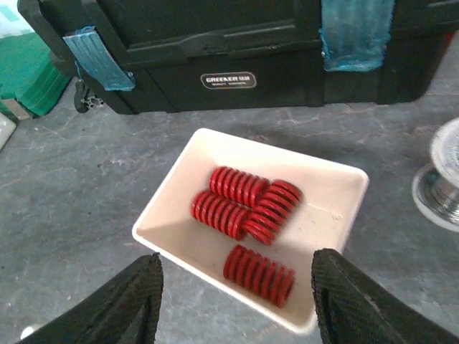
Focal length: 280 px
Q: pointing line of jaws within 5 cm of the white bin at (337, 216)
A: No.
Q: Estimate how much forward motion is left before the fingertips come level with the white bin at (337, 216). Measure in cm.
A: ~12.7 cm.
